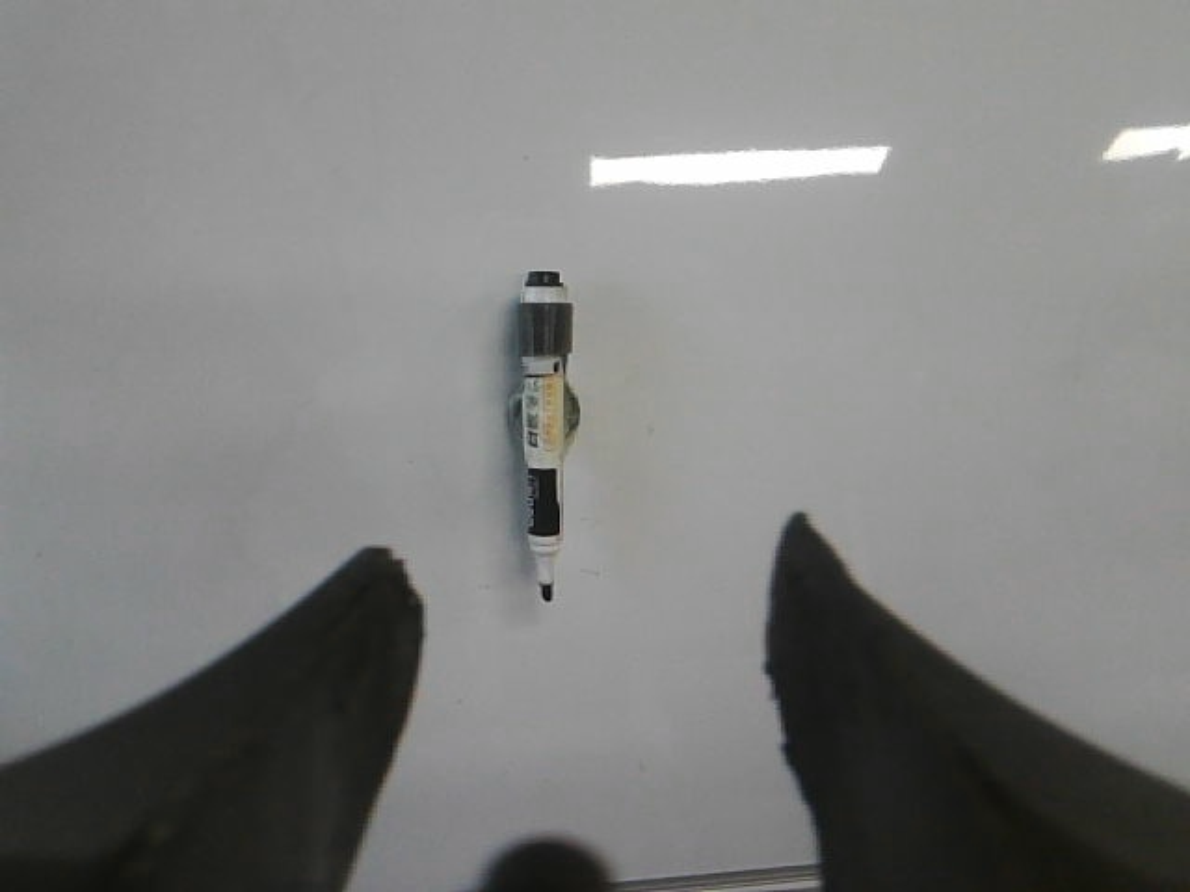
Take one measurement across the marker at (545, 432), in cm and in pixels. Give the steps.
Actual span ≈ 13.6 cm
Edge pixels: (545, 272), (545, 599)
Span in pixels = 599 − 272 = 327 px
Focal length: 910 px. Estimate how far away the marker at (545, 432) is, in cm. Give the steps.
Depth = focal length × actual span / span in pixels = 910 × 13.6 / 327 = 37.8 cm
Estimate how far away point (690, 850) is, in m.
0.439
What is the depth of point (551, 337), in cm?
36.0
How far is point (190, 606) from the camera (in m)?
0.398
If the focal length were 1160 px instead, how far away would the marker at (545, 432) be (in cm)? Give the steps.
Depth = focal length × actual span / span in pixels = 1160 × 13.6 / 327 = 48.2 cm
